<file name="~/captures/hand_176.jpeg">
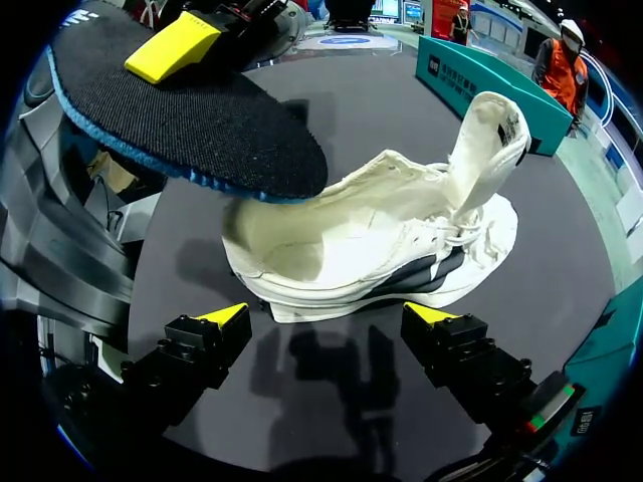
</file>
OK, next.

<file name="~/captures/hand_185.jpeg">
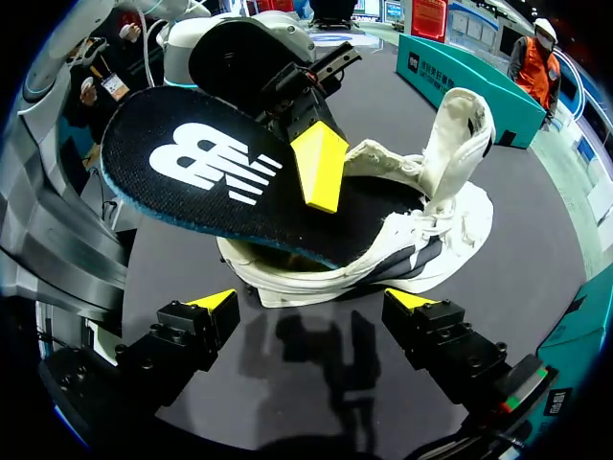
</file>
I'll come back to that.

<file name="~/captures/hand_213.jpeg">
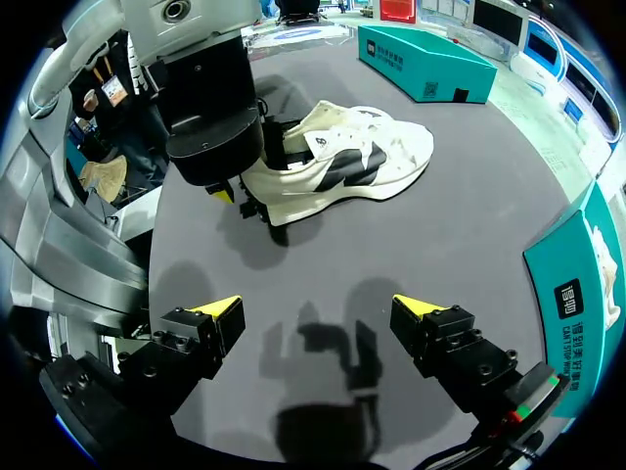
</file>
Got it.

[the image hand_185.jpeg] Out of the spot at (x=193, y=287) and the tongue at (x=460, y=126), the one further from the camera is the spot at (x=193, y=287).
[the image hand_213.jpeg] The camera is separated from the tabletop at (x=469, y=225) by 248 mm.
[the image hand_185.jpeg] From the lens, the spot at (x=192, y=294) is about 204 mm away.
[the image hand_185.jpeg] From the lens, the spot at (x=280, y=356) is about 166 mm away.
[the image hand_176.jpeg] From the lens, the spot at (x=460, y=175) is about 129 mm away.
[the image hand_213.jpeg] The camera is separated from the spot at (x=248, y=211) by 301 mm.
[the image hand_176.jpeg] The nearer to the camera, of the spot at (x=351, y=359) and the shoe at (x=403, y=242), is the shoe at (x=403, y=242).
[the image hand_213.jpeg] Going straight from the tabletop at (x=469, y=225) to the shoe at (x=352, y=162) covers 201 mm.
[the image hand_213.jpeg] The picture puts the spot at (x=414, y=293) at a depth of 221 mm.
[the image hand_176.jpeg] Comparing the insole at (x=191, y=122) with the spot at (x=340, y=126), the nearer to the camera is the insole at (x=191, y=122).
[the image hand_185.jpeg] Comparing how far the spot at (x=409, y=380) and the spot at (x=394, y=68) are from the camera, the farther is the spot at (x=394, y=68).
